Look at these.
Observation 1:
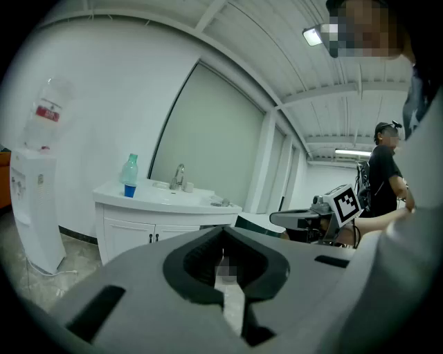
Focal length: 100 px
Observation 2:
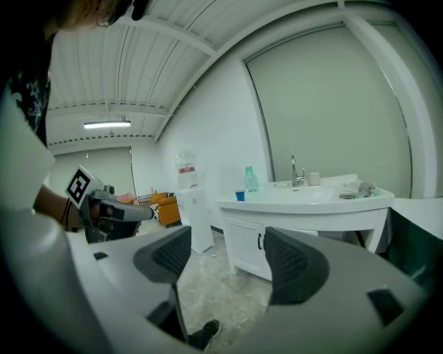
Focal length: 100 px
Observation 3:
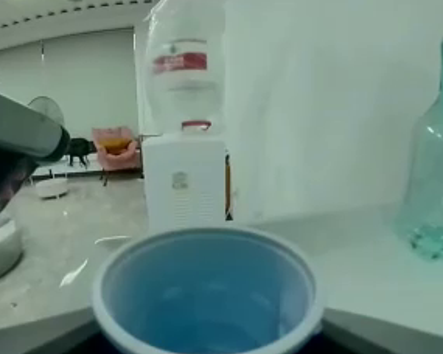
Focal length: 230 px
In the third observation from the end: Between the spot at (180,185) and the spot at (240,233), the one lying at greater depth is the spot at (180,185).
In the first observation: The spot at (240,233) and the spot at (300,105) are 2734 millimetres apart.
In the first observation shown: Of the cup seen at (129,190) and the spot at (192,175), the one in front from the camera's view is the cup seen at (129,190).
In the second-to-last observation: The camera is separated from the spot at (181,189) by 1258 millimetres.
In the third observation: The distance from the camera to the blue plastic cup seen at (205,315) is 98 millimetres.
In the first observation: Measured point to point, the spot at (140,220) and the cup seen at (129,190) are 176 millimetres apart.
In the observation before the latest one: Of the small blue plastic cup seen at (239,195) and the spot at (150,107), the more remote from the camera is the spot at (150,107).
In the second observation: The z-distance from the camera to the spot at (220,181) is 1450 millimetres.
